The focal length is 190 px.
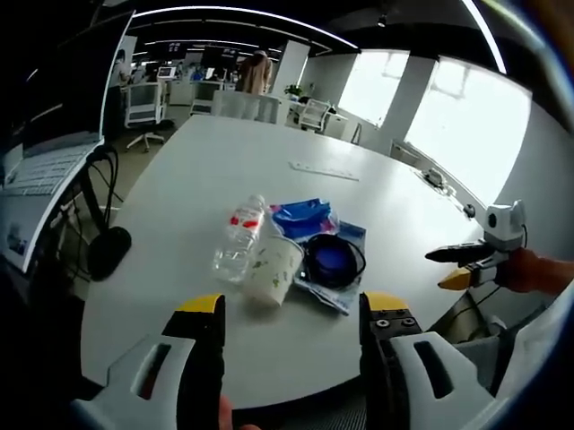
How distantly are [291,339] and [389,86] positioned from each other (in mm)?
4010

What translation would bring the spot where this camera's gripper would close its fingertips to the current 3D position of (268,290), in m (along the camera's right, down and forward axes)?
(-0.025, 0.037, 0.078)

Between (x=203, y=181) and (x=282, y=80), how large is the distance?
5.58 metres

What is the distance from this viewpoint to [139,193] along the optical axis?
1.010 feet

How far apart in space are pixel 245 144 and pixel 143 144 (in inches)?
90.34

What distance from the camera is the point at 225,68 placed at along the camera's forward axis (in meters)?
2.21

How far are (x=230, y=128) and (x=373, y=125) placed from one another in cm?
319.9

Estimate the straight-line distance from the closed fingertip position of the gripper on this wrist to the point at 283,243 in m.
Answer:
0.12

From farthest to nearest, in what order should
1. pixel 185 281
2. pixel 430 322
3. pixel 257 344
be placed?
pixel 430 322 → pixel 185 281 → pixel 257 344

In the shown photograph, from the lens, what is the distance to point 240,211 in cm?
28.6

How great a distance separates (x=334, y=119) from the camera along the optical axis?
10.469ft

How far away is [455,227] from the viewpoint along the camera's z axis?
735 mm

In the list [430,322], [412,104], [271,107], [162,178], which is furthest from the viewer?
[412,104]

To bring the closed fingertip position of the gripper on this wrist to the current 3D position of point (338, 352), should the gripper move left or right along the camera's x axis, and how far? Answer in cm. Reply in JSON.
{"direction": "right", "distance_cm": 6.4}

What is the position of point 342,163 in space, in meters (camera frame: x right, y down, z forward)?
(0.217, -0.223, 0.798)

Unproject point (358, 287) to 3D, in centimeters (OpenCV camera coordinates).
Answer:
(11.2, 12.5, 29.5)

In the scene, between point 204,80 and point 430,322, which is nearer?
point 430,322

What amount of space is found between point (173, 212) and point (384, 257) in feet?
1.47

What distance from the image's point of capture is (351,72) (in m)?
3.53

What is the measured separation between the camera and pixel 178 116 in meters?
2.91

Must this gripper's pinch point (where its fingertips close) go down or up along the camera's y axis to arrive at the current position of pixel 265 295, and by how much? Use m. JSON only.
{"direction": "down", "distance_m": 0.042}

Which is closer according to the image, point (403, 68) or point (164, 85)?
point (164, 85)

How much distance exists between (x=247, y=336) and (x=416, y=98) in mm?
3438

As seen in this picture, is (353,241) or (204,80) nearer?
(353,241)

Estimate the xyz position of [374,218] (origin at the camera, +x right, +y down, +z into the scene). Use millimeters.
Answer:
(232, 12, 506)

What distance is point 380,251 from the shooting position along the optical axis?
39.8 cm

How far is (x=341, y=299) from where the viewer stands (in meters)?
0.27
